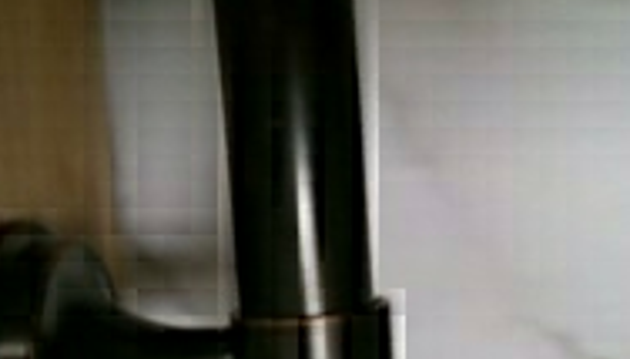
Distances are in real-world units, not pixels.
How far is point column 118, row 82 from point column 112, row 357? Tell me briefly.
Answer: Roughly 10.7 cm.
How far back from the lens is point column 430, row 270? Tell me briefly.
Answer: 24.0 cm or so.
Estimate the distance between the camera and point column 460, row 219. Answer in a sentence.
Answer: It's about 23.8 cm away.
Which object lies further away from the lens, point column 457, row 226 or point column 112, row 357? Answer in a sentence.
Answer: Point column 457, row 226 is the more distant one.
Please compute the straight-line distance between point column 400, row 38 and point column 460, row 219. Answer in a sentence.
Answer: They're about 4.3 cm apart.
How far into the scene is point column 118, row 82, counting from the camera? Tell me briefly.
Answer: Around 24.5 cm.
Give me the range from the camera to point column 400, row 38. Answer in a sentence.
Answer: It's roughly 23.8 cm from the lens.
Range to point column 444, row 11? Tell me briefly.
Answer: 23.6 cm.
